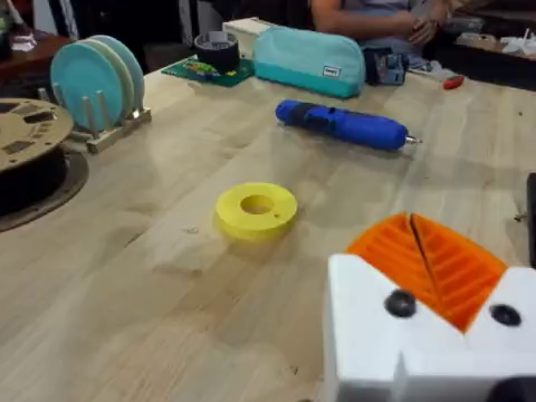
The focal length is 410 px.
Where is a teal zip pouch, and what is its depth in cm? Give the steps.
Location: (307, 58)
Opposite edges: (304, 89), (314, 31)
Apparent size = √((314 − 304)² + (89 − 31)²) = 59 px
Actual size ≈ 10.6 cm
Depth = focal length × actual size / apparent size = 410 × 10.6 / 59 = 73.7 cm
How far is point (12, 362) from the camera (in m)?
0.30
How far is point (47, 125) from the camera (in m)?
0.47
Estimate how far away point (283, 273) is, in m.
0.39
